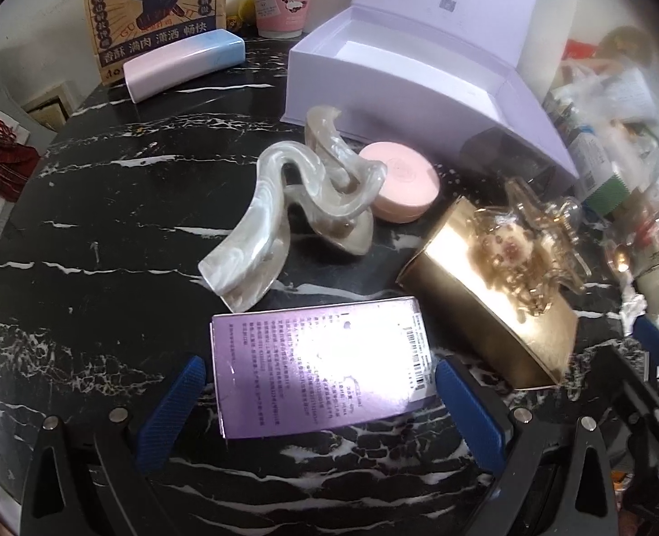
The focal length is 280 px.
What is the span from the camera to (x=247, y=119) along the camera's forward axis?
17.9 centimetres

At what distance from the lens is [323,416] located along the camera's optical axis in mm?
94

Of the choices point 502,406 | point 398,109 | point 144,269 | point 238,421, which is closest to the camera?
point 502,406

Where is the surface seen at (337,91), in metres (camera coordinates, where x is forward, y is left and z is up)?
(0.151, -0.006, 0.112)

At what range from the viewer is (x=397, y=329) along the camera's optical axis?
111mm

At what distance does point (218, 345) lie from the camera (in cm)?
9.9

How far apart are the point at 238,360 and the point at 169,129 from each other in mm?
181

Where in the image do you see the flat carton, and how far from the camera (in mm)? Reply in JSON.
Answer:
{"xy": [319, 367], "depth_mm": 101}

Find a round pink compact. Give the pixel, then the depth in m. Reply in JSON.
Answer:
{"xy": [402, 189], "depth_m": 0.141}

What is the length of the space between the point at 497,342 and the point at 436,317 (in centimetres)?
3.6

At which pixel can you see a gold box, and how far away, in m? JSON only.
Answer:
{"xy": [477, 295], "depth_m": 0.104}

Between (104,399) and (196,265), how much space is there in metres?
0.088

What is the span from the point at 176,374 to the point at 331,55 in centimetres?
29.5

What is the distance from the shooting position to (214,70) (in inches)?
7.95

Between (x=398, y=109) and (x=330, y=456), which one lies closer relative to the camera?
(x=330, y=456)

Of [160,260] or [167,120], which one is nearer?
[160,260]

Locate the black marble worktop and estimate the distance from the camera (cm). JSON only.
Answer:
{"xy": [115, 241], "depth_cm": 12.6}

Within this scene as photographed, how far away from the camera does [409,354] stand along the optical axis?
10.7cm

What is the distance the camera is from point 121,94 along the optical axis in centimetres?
18.7

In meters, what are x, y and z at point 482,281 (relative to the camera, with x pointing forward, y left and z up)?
(0.106, -0.066, -0.005)

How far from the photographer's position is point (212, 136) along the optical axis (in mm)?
168
